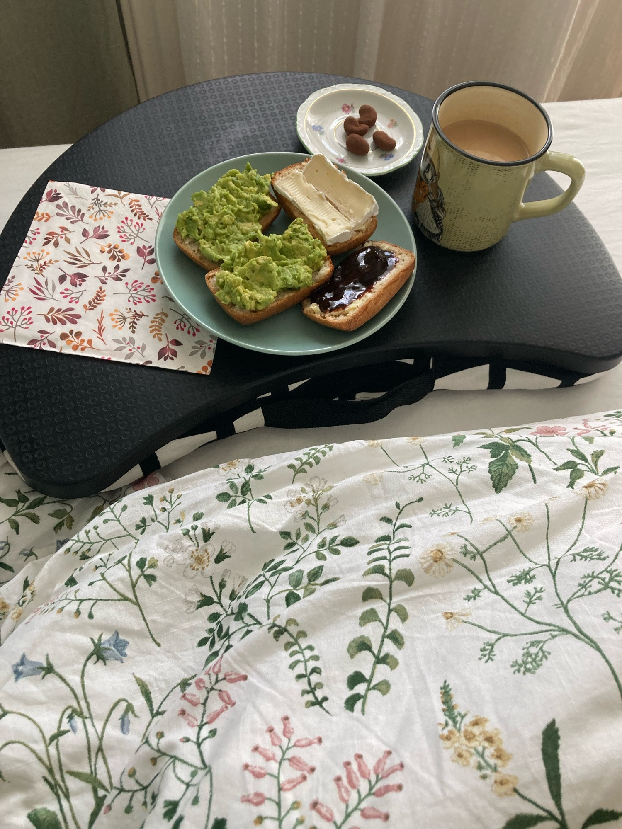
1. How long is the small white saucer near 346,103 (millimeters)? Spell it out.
One hundred twelve millimetres
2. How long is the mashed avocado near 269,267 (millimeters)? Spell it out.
Eighty-eight millimetres
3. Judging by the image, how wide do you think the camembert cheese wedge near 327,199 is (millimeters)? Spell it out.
Forty-five millimetres
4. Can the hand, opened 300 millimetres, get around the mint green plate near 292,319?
Yes
